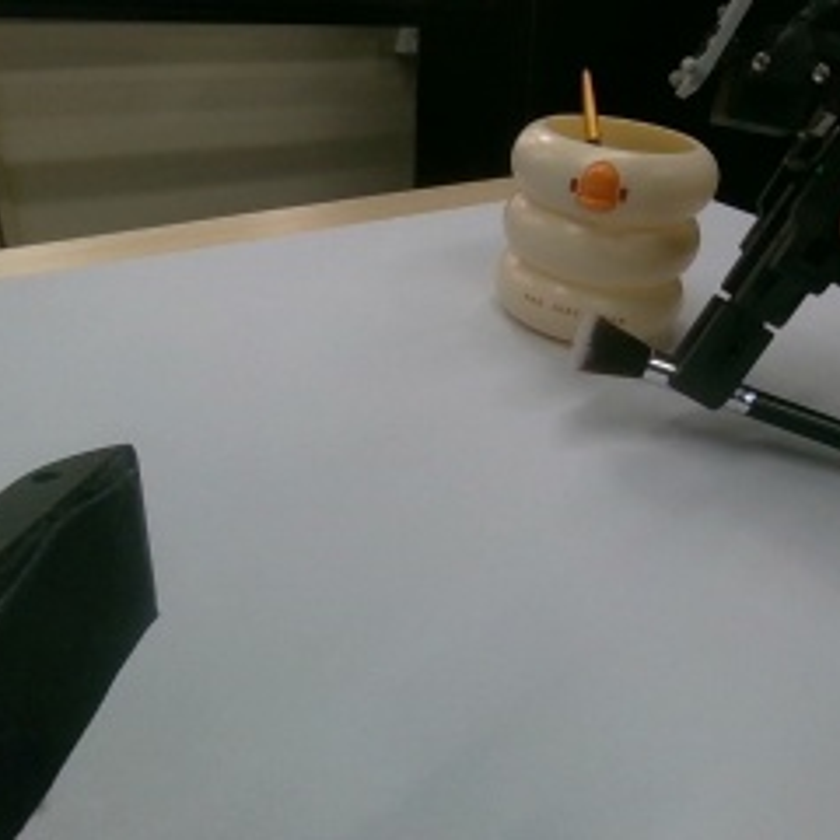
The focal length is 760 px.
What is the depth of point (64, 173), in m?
1.425
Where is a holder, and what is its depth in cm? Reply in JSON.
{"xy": [610, 225], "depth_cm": 35.4}
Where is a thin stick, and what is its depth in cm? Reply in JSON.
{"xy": [589, 106], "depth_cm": 40.0}
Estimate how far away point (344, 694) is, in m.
0.204
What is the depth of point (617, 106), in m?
1.370
